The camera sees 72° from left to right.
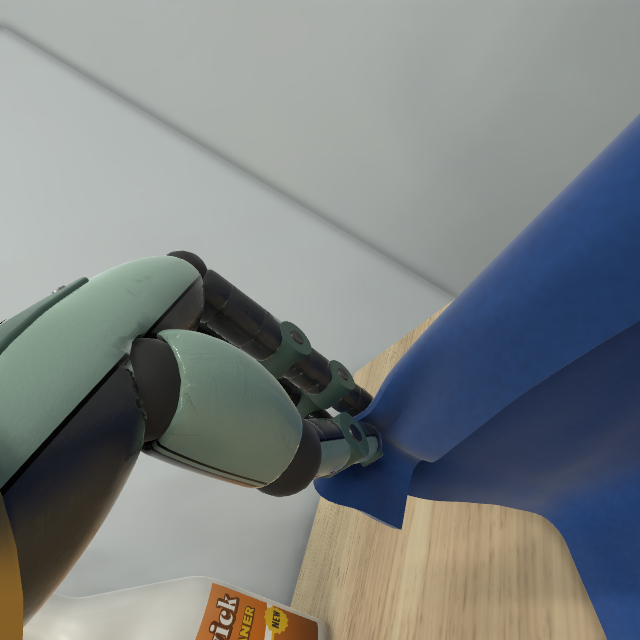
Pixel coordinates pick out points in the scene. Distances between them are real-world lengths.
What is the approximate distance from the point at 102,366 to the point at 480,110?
1.866 feet

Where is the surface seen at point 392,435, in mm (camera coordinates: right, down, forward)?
(24, 38, 146)

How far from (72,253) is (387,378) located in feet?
1.593

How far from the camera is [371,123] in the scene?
571mm

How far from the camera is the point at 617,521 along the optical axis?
179 millimetres

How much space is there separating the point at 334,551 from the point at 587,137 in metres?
0.529

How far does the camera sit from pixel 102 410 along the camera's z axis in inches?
2.46

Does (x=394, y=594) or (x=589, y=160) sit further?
(x=589, y=160)

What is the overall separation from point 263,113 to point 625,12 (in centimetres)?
41.3

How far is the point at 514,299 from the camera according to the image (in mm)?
98

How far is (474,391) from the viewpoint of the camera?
11.3cm

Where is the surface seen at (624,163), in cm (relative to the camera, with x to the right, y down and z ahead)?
(5.3, -2.7, 7.6)

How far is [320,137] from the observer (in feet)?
1.988

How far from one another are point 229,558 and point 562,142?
593 millimetres

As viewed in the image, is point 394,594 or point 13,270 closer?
point 394,594

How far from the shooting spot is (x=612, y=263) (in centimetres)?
7.9

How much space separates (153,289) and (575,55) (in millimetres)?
544

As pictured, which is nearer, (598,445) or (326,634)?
(598,445)

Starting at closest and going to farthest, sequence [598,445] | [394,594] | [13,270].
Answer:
1. [598,445]
2. [394,594]
3. [13,270]

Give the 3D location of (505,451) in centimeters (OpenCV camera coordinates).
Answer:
(6.8, 4.9, 16.1)

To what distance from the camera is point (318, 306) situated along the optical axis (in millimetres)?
624

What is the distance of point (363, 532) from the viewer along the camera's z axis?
35.9 cm

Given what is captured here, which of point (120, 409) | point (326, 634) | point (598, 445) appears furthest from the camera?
point (326, 634)
